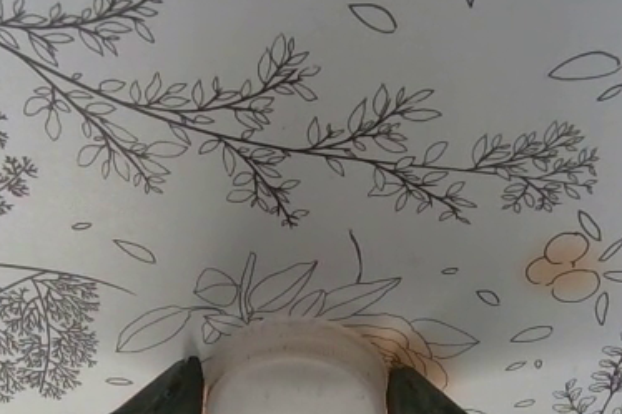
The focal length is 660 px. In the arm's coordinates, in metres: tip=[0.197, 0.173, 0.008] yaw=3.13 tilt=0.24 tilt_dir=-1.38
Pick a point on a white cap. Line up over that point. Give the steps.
White cap: at (298, 398)
Going straight down, the gripper lands at: (293, 377)
Error right in the picture: about 0.001 m
Error up in the picture: about 0.003 m
Picture right, in the arm's axes = (cos(yaw), sin(yaw)) = (cos(3.13), sin(3.13)) = (-1.000, 0.012)
Picture up, in the arm's axes = (-sin(yaw), cos(yaw)) = (-0.012, -1.000)
Move = error right * picture right + error up * picture up = 0.001 * (-1.000, 0.012) + 0.003 * (-0.012, -1.000) = (-0.001, -0.003) m
Goal = tip + move = (0.197, 0.173) + (-0.001, -0.003) = (0.196, 0.170) m
Length of the move = sqrt((-0.001)^2 + (-0.003)^2) = 0.003 m
Lined up already (within 0.02 m)? 0.003 < 0.02, so yes
